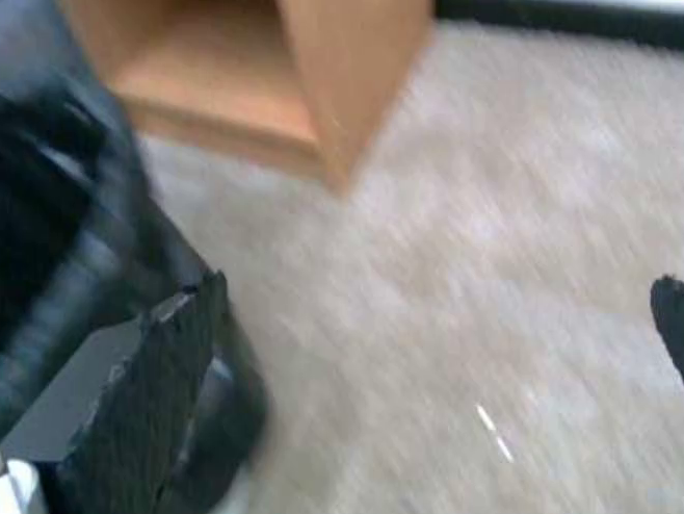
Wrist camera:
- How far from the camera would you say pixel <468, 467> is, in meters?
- 0.444 m
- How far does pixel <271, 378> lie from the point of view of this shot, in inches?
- 21.6 in
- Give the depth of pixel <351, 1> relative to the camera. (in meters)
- 0.577 m
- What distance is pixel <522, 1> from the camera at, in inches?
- 28.1 in
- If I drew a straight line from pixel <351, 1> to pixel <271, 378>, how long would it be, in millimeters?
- 324 mm
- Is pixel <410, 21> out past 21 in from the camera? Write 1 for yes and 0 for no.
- 1
